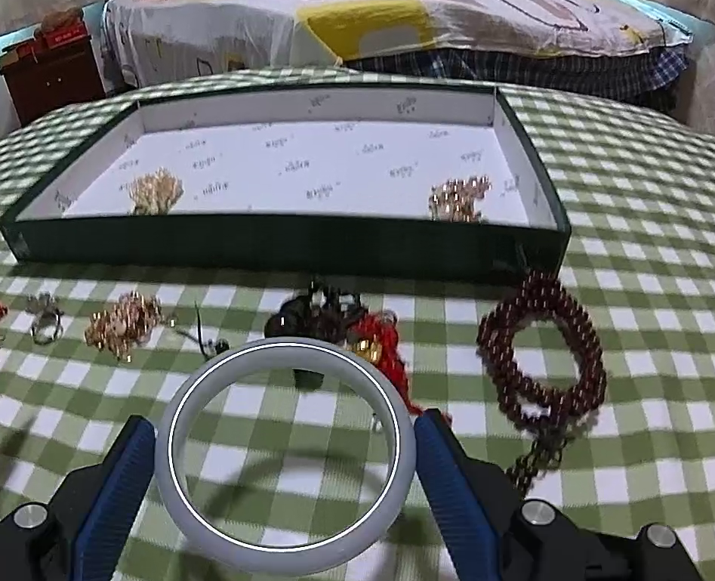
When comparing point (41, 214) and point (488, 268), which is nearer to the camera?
point (488, 268)

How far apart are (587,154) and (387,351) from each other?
0.934 feet

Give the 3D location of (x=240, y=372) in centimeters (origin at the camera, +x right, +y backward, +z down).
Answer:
(-3.4, -13.0, 2.4)

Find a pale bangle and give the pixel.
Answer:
(289, 457)

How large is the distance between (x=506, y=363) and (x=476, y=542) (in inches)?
4.36

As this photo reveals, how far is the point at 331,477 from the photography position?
15.2cm

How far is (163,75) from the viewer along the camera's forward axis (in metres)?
1.210

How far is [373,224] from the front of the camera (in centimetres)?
20.7

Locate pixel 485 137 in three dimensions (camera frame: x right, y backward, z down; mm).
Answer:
(107, -354, -123)

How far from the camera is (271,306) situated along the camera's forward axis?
217 mm

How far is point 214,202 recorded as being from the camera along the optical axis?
0.948 ft

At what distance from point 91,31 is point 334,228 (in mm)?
2493

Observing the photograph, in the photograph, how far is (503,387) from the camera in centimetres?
17.5

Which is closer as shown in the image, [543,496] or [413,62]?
[543,496]

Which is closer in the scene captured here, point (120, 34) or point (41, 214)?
point (41, 214)

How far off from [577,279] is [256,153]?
0.812ft

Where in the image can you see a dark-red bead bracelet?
(542, 351)

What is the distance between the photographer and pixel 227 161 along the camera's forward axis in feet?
1.103

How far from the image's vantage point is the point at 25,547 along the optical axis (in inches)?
2.10
